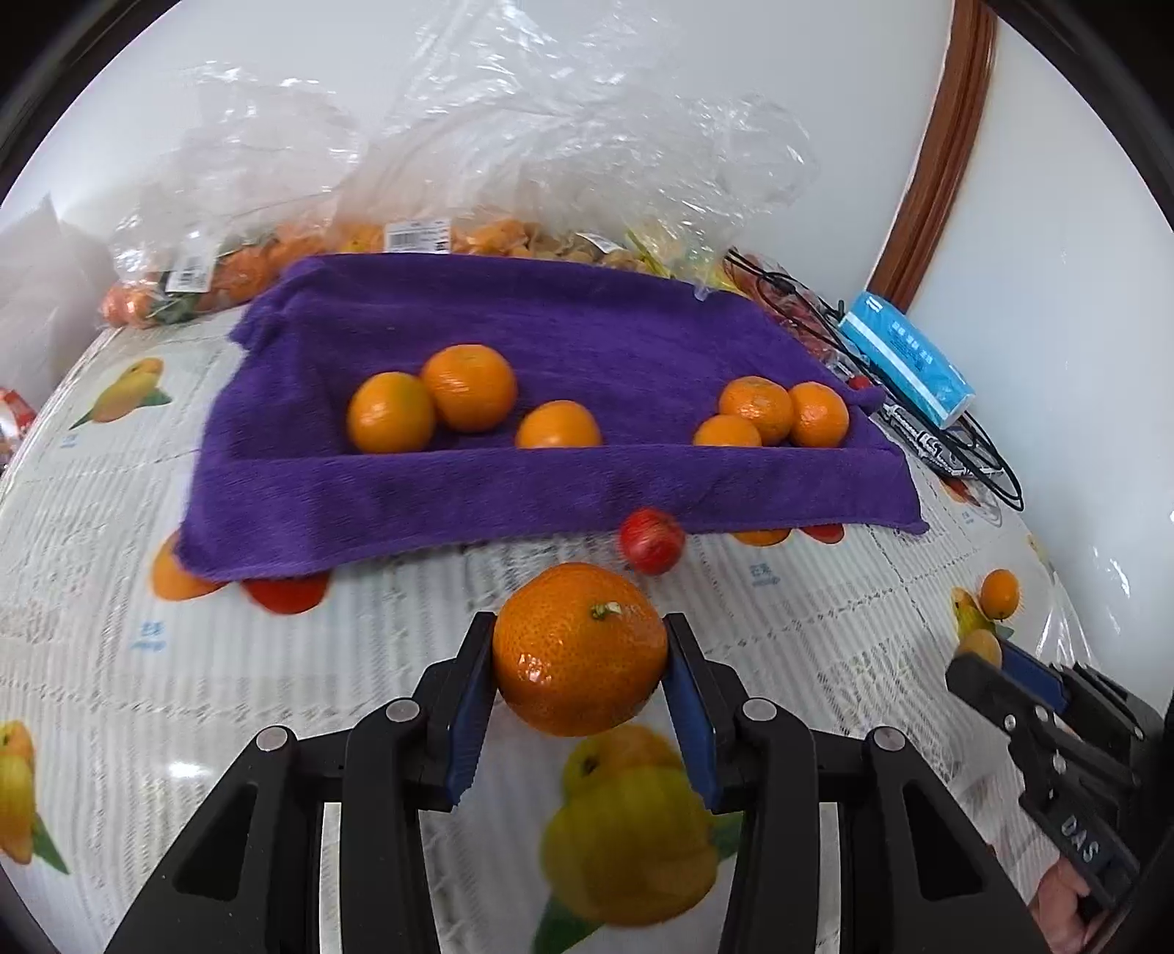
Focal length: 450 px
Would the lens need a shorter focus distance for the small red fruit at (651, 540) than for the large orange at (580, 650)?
No
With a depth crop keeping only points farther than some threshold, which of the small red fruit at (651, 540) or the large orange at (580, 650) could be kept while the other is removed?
The small red fruit
